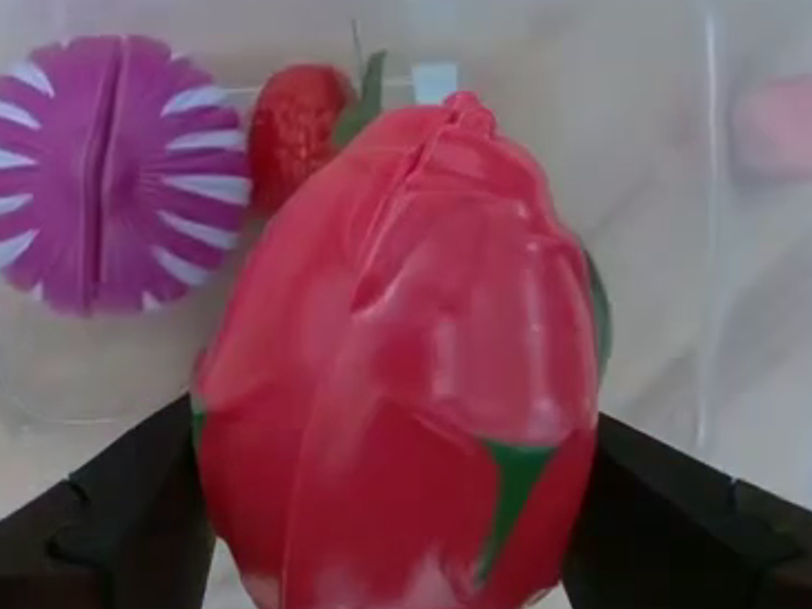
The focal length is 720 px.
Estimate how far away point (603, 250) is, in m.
0.196
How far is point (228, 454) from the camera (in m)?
0.079
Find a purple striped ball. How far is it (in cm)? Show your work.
Location: (103, 165)
Edge pixels: (93, 36), (116, 313)
Size in pixels = sqrt((116 - 93)^2 + (313 - 36)^2) = 278 px
Actual size ≈ 5.1 cm
Depth = focal length * actual size / size in pixels = 720 * 5.1 / 278 = 13.2 cm
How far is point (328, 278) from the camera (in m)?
0.076
